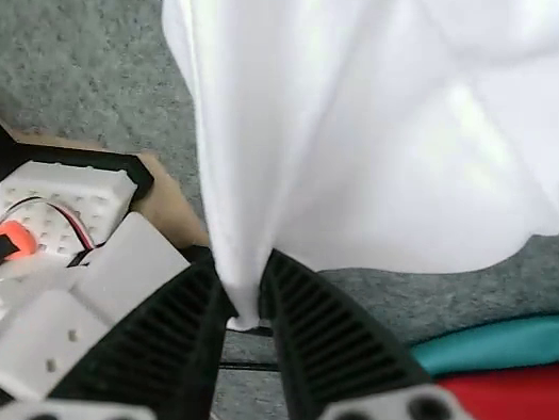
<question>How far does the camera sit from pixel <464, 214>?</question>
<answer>about 6.5 in</answer>
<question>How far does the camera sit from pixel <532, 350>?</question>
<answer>about 7.5 in</answer>
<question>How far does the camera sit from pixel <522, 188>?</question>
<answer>about 6.1 in</answer>
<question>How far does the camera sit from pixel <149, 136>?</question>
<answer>about 7.7 in</answer>
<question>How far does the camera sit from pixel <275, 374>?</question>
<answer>about 10.4 in</answer>
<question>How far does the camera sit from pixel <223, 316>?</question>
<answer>about 4.5 in</answer>
